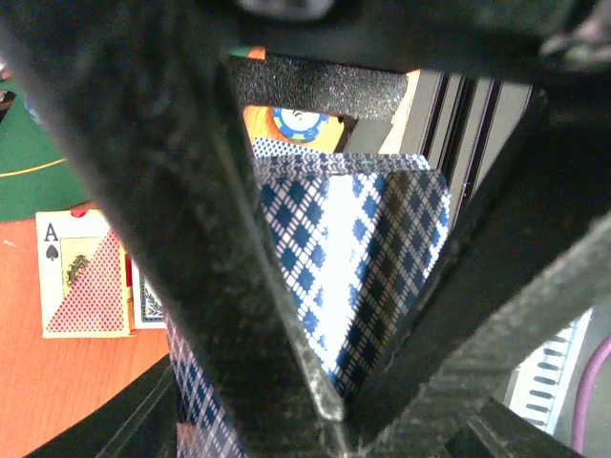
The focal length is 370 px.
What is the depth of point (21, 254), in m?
0.286
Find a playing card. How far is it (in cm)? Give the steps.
Position in the image: (86, 295)
Edge pixels: (81, 215), (88, 336)
Apparent span = √((88 - 81)² + (336 - 215)²) = 121 px
True span ≈ 8.7 cm
Depth = focal length × true span / apparent span = 370 × 8.7 / 121 = 26.6 cm
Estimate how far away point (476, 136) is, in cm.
28.0
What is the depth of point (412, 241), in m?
0.064
